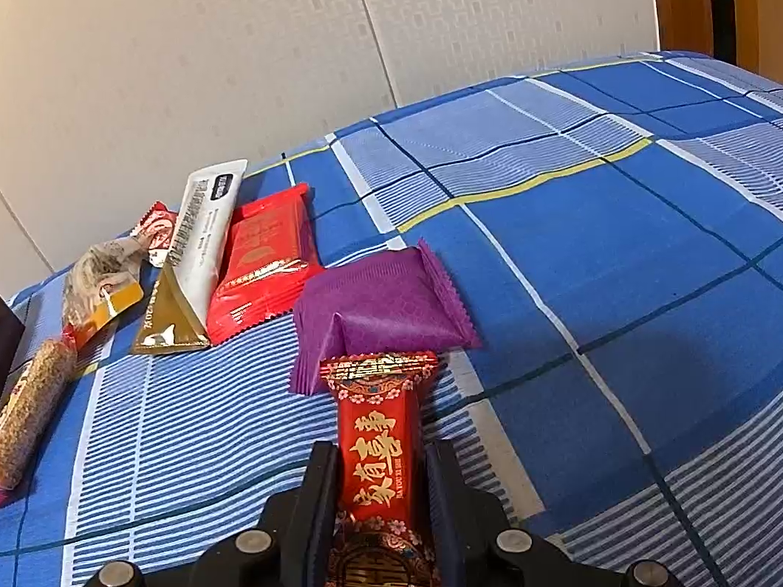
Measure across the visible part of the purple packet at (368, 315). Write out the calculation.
True size ≈ 5.6 cm
Edge pixels: (297, 336), (456, 290)
Size in the image = √((456 − 297)² + (336 − 290)²) = 166 px
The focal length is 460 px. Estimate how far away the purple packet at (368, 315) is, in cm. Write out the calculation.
Depth = focal length × true size ÷ size in the image = 460 × 5.6 ÷ 166 = 15.5 cm
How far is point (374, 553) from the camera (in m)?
0.100
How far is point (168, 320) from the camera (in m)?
0.203
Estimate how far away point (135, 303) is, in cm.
25.0
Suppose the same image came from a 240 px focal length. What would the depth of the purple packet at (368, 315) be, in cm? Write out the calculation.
Depth = focal length × true size ÷ size in the image = 240 × 5.6 ÷ 166 = 8.1 cm
